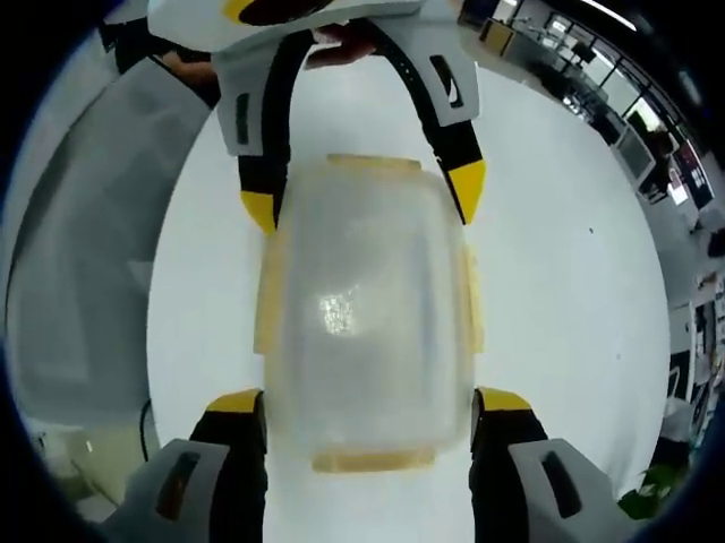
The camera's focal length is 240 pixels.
Operator: What is the distance between the camera and point [321, 402]?
A. 13 cm
B. 20 cm
Robot: A
Operator: Checking: how far is the container at [365, 317] from my camera right now?
A. 15 cm
B. 9 cm
Robot: A
Operator: Could you estimate how far point [301, 415] is from the camera?
A. 34 cm
B. 13 cm
C. 21 cm
Robot: B
Operator: How far off is point [202, 188] from whoever took this picture?
A. 21 cm
B. 13 cm
Robot: A
Operator: What depth would a depth sensor at the camera report for point [553, 367]?
A. 41 cm
B. 19 cm
C. 9 cm
Robot: B
